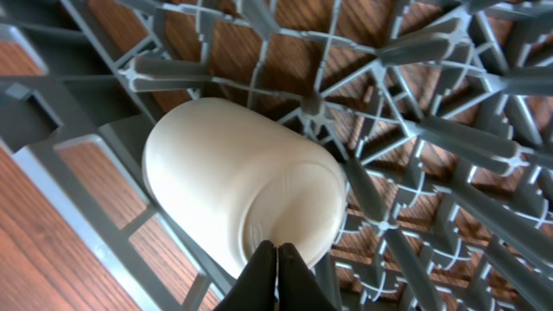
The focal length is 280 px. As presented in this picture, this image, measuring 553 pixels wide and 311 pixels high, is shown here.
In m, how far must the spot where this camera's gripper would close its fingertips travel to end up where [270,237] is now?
0.009

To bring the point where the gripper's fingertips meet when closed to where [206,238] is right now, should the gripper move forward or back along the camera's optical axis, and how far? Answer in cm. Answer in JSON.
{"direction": "forward", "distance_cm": 1.8}

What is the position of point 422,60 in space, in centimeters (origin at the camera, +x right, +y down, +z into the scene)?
(6.1, -4.1, 11.7)

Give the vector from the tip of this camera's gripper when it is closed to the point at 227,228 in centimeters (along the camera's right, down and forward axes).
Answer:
(-1.7, -0.7, 0.7)

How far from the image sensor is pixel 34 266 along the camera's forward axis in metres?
0.258

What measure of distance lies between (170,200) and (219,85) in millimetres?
96

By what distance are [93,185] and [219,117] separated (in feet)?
0.534

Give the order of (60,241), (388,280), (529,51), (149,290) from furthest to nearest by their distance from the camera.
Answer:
(60,241), (388,280), (529,51), (149,290)

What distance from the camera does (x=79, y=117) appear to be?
0.142 m

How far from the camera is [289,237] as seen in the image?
4.13 inches

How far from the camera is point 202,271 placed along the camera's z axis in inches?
6.49

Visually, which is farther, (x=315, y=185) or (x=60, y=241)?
(x=60, y=241)

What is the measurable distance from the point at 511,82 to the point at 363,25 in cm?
9.2

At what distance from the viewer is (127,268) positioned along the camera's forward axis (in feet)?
0.407

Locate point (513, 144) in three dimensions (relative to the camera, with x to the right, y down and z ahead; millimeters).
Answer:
(87, -4, 103)

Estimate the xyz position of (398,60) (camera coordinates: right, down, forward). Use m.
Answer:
(0.062, -0.050, 0.143)

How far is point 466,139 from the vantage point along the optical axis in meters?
0.127

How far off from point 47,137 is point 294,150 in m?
0.114

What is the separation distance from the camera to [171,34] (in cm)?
19.1

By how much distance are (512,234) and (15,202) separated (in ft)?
1.172

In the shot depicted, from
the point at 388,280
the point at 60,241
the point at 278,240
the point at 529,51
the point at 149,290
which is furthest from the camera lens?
the point at 60,241

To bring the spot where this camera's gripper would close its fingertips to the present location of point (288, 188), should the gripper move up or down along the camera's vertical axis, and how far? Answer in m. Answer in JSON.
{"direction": "up", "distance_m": 0.022}

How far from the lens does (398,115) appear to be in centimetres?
17.4

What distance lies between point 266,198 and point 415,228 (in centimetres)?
15.6

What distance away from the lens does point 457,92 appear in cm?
17.4

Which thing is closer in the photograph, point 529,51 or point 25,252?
point 529,51

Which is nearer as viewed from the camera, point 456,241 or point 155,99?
point 456,241
